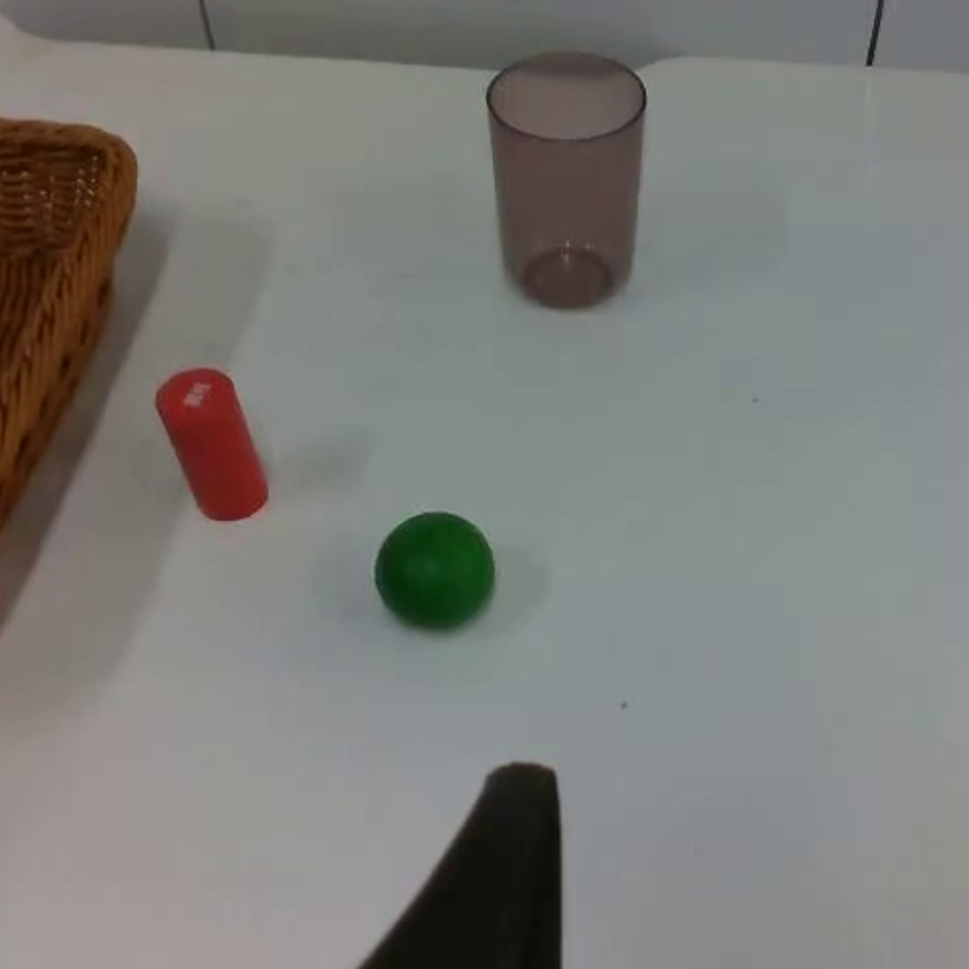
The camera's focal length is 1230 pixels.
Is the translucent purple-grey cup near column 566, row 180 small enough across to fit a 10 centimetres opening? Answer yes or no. Yes.
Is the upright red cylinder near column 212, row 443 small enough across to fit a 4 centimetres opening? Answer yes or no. Yes.
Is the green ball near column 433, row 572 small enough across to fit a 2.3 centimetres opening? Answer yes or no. No.
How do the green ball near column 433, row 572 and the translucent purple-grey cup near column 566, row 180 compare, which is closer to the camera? green ball
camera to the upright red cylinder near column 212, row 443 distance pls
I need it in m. 0.464
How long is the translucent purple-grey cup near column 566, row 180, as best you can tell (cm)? 11.2
